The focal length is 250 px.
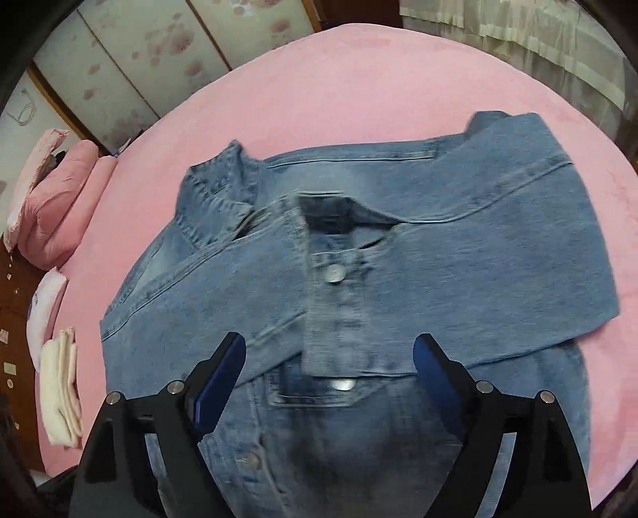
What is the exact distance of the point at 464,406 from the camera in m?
0.062

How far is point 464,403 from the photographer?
6.2 centimetres

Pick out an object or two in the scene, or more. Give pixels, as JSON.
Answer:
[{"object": "pink bed", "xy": [359, 80]}, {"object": "denim jacket", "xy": [438, 258]}]
